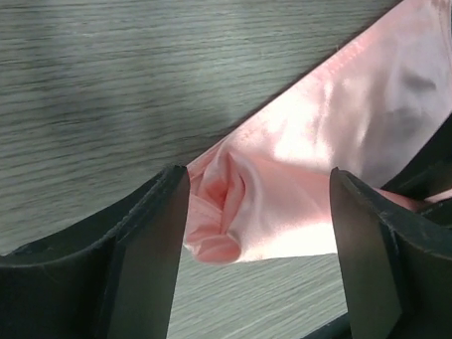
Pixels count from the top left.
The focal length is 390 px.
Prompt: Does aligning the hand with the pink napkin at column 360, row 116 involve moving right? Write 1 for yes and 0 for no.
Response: 1

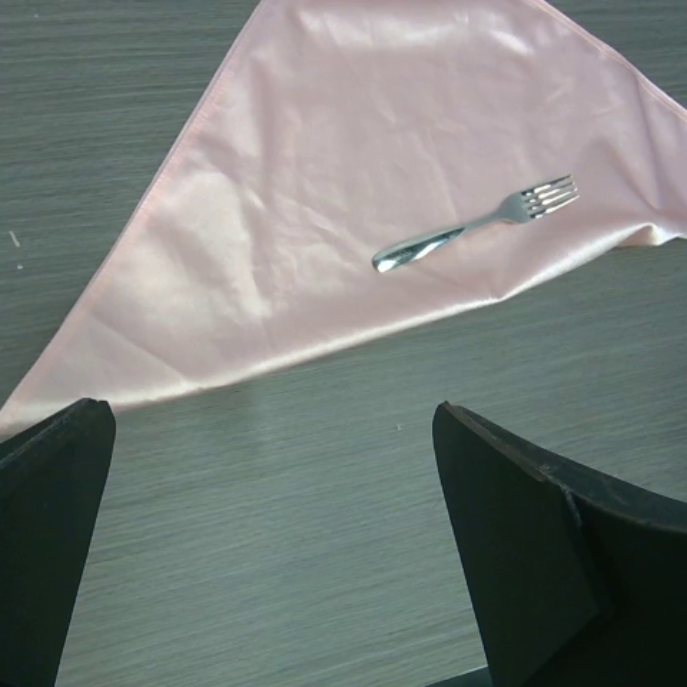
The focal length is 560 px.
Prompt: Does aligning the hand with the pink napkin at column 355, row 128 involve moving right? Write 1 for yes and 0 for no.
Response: 1

